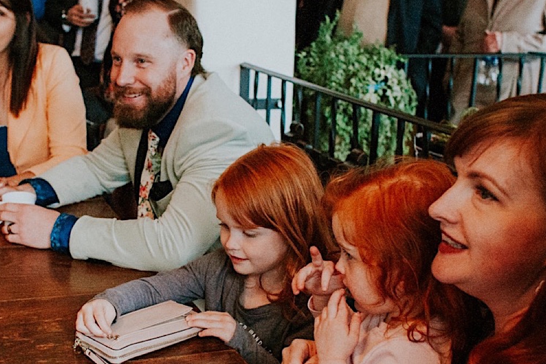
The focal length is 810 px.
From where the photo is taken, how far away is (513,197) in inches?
42.1

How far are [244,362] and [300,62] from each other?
3112 mm

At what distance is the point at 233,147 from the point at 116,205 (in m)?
0.98

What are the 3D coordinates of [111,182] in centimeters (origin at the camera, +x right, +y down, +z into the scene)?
(-51, 0, 251)

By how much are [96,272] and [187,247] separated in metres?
0.22

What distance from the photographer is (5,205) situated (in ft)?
6.60

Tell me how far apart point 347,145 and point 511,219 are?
3134 millimetres

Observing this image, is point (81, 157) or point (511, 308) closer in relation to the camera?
point (511, 308)

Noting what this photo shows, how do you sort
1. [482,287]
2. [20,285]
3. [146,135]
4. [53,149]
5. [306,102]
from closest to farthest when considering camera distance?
[482,287] < [20,285] < [146,135] < [53,149] < [306,102]

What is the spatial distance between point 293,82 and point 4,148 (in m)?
1.11

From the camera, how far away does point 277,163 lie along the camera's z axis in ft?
5.43

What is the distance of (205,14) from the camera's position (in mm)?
3663

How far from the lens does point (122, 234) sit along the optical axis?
1.86 meters

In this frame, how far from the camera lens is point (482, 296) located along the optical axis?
3.81ft

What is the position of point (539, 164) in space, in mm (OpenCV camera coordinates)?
(326, -21, 1047)

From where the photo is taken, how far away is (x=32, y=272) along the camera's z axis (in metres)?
1.76

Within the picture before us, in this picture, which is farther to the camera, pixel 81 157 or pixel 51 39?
pixel 51 39

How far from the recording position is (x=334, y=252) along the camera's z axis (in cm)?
168

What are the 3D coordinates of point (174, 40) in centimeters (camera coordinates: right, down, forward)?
(-27, -38, 219)

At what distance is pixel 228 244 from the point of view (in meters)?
1.65

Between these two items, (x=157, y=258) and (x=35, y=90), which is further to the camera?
(x=35, y=90)

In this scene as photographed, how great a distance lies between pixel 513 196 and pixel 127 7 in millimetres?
1493

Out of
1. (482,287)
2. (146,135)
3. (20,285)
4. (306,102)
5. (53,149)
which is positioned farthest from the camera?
(306,102)
